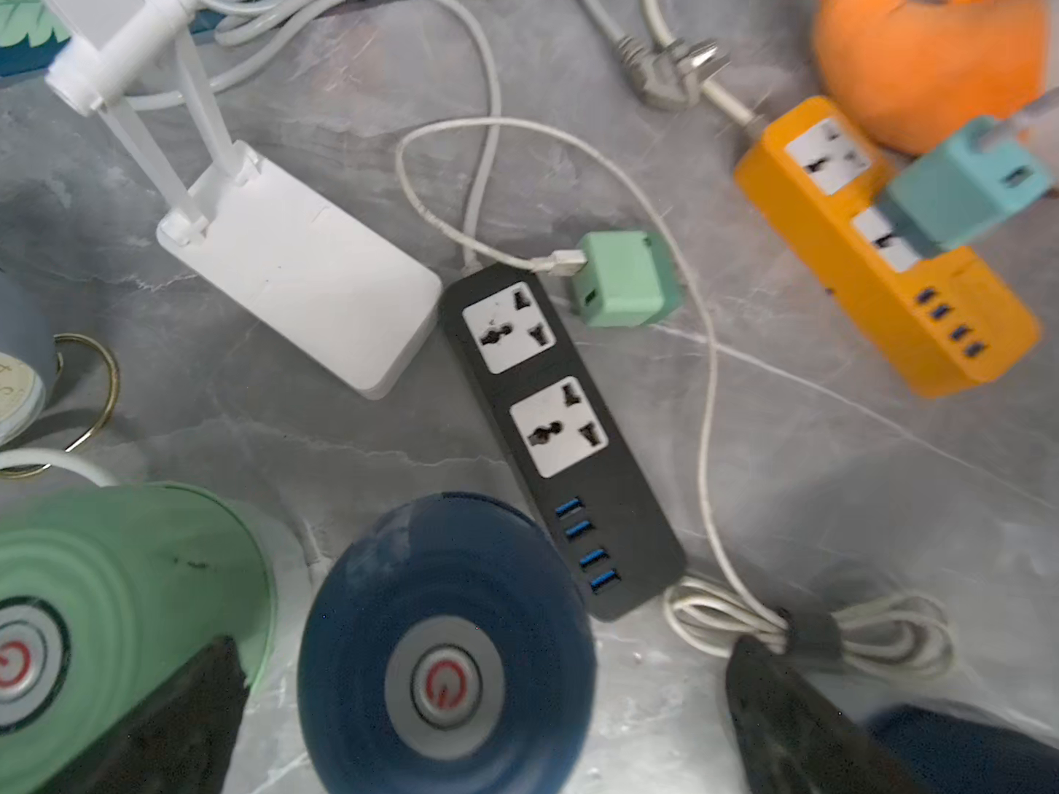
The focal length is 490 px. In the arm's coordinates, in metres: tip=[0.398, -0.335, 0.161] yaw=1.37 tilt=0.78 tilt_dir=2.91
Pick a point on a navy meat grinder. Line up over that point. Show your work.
Navy meat grinder: at (445, 661)
Where the gripper would land: (489, 636)
Error right in the picture ≈ -0.011 m
Error up in the picture ≈ -0.005 m
Picture right, in the arm's axes = (cos(yaw), sin(yaw)) = (cos(1.37), sin(1.37)) = (0.199, 0.980)
Picture up, in the arm's axes = (-sin(yaw), cos(yaw)) = (-0.980, 0.199)
Move = error right * picture right + error up * picture up = -0.011 * (0.199, 0.980) + (-0.005) * (-0.980, 0.199) = (0.003, -0.012) m
New position = tip + move = (0.398, -0.335) + (0.003, -0.012) = (0.401, -0.347) m
Distance to move = sqrt(0.003^2 + (-0.012)^2) = 0.012 m
Lined up to begin with (within 0.02 m)? 0.012 < 0.02, so yes
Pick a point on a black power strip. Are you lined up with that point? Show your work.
Black power strip: at (561, 435)
Where the gripper would land: (489, 636)
Error right in the picture ≈ 0.034 m
Error up in the picture ≈ 0.065 m
Picture right, in the arm's axes = (cos(yaw), sin(yaw)) = (cos(1.37), sin(1.37)) = (0.199, 0.980)
Picture up, in the arm's axes = (-sin(yaw), cos(yaw)) = (-0.980, 0.199)
Move = error right * picture right + error up * picture up = 0.034 * (0.199, 0.980) + 0.065 * (-0.980, 0.199) = (-0.057, 0.046) m
New position = tip + move = (0.398, -0.335) + (-0.057, 0.046) = (0.341, -0.289) m
Distance to move = sqrt((-0.057)^2 + 0.046^2) = 0.073 m
Lined up (within 0.02 m)? 0.073 >= 0.02, so no
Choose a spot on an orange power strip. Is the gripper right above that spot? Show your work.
Orange power strip: at (893, 307)
Where the gripper would land: (489, 636)
Error right in the picture ≈ 0.206 m
Error up in the picture ≈ 0.127 m
Picture right, in the arm's axes = (cos(yaw), sin(yaw)) = (cos(1.37), sin(1.37)) = (0.199, 0.980)
Picture up, in the arm's axes = (-sin(yaw), cos(yaw)) = (-0.980, 0.199)
Move = error right * picture right + error up * picture up = 0.206 * (0.199, 0.980) + 0.127 * (-0.980, 0.199) = (-0.083, 0.227) m
New position = tip + move = (0.398, -0.335) + (-0.083, 0.227) = (0.315, -0.108) m
Distance to move = sqrt((-0.083)^2 + 0.227^2) = 0.242 m
Lined up (within 0.02 m)? 0.242 >= 0.02, so no
